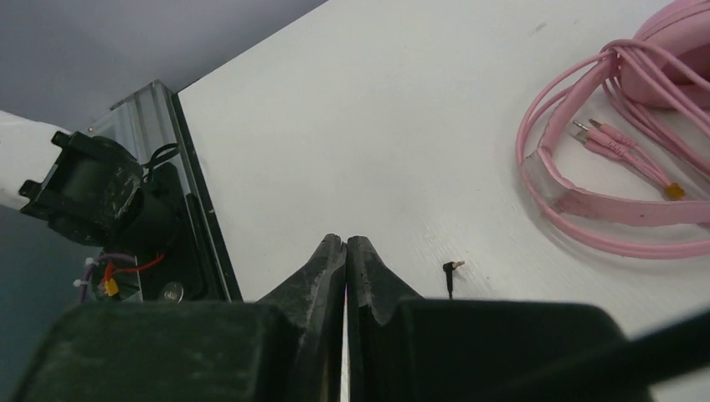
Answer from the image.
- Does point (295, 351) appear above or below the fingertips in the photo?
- Point (295, 351) appears below the fingertips in the photo.
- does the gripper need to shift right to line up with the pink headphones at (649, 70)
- Yes
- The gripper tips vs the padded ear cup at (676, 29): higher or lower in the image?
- In the image, the gripper tips appear lower than the padded ear cup at (676, 29).
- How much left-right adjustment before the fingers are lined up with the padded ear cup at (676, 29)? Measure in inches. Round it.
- Close to 9 in to the right.
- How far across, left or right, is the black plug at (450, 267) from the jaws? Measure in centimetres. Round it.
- My estimate is 9 cm to the right.
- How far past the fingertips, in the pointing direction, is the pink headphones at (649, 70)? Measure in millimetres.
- Roughly 169 mm ahead of the tips.
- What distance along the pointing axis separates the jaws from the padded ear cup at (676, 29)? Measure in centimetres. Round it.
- Close to 18 cm.
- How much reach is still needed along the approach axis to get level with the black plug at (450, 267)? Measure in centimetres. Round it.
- 7 cm forward.
